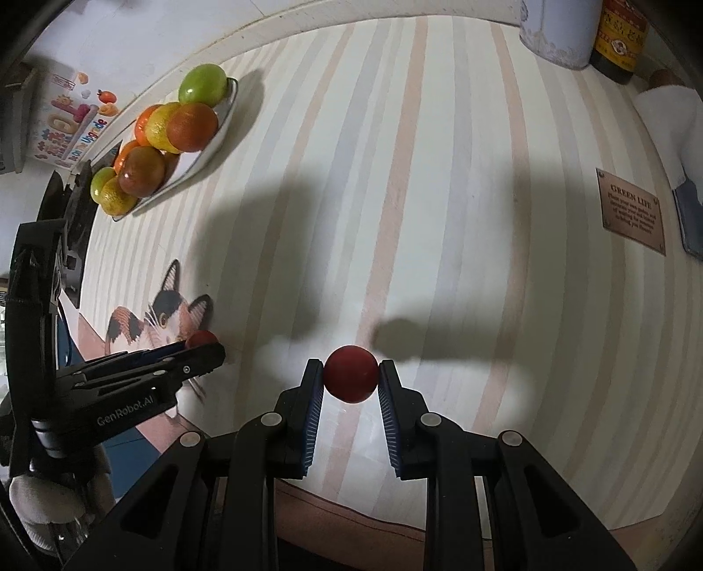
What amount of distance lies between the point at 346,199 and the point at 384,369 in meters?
0.116

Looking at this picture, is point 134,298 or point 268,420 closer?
point 268,420

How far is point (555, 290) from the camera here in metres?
0.126

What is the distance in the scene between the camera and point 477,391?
0.448ft

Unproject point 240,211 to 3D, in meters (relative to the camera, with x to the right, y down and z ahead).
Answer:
(-0.091, -0.073, 0.205)

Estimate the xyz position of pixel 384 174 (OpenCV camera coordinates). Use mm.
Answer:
(23, -83, 167)

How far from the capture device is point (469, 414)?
13.6 cm

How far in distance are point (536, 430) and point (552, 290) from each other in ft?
0.276

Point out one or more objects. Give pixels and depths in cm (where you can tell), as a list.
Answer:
- white plate (224, 124): 19.5 cm
- white container (558, 31)
- dark sauce bottle (620, 39)

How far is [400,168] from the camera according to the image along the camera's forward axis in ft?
0.536

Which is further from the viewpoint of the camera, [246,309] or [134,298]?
[134,298]

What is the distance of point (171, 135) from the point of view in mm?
186

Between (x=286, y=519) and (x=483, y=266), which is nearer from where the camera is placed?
(x=483, y=266)

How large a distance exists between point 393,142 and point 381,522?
0.268m

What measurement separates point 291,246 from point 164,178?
0.214 m

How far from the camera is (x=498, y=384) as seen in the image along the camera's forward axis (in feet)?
0.436

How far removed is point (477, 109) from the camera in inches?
5.82

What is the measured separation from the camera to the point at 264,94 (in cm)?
21.8
